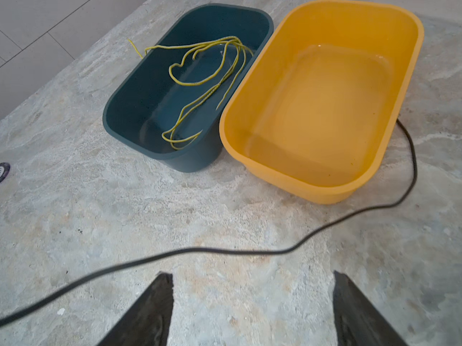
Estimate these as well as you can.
The lateral offset of the yellow bin near 312,109 from the gripper fingertips is 8.4cm right.
Measured along the approach axis, the fingertips are short of the dark blue bin near 143,108 by 29.1cm.
Projected onto the approach axis, the distance from the fingertips to the yellow bin near 312,109 comes to 24.4cm.
The arm's lateral step to align the jaws with the dark blue bin near 143,108 is 15.8cm left.
